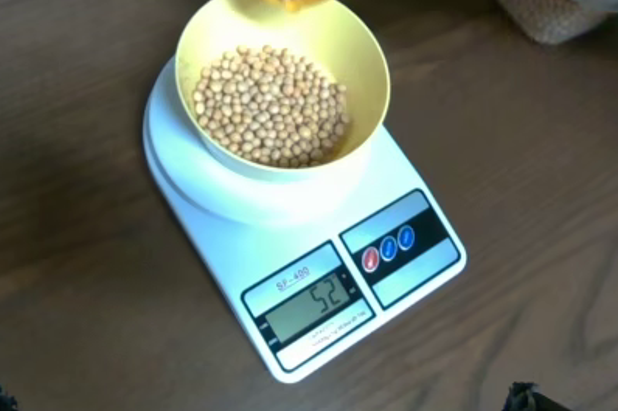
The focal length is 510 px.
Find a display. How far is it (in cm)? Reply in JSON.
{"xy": [323, 297], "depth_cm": 30.8}
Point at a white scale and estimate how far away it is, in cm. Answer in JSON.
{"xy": [329, 248], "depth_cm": 31.4}
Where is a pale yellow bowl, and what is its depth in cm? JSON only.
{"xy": [323, 33], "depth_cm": 30.7}
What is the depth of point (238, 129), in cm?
29.7
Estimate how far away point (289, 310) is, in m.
0.302
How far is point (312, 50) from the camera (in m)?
0.320
